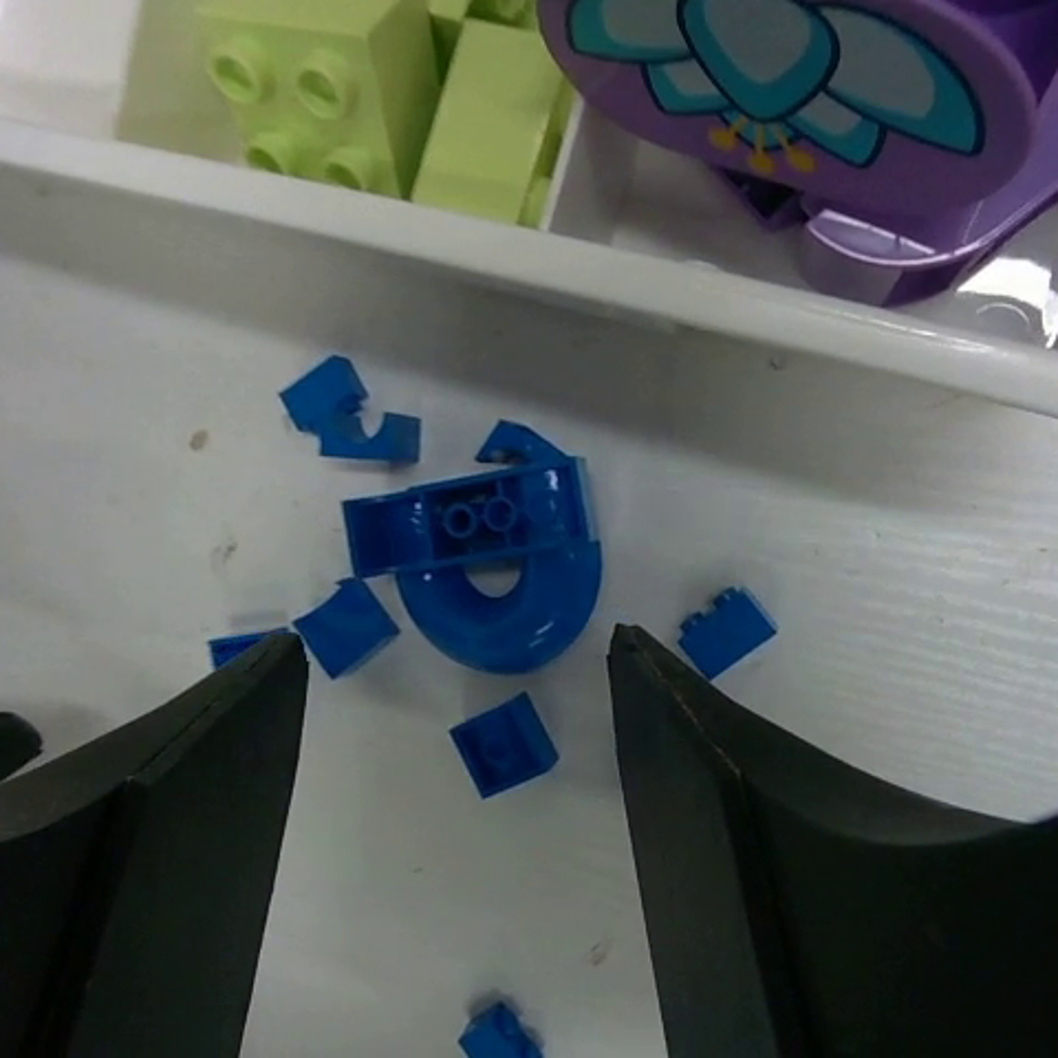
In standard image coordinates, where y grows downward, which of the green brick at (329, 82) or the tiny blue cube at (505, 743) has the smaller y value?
the green brick
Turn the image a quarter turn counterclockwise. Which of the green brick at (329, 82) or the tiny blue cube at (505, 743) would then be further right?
the tiny blue cube
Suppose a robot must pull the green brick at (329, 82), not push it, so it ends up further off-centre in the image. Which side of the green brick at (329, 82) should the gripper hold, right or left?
left
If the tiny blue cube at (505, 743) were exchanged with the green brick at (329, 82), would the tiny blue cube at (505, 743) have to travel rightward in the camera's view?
no
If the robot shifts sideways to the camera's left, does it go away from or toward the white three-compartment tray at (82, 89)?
toward
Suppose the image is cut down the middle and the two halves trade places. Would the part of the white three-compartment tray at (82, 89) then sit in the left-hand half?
no
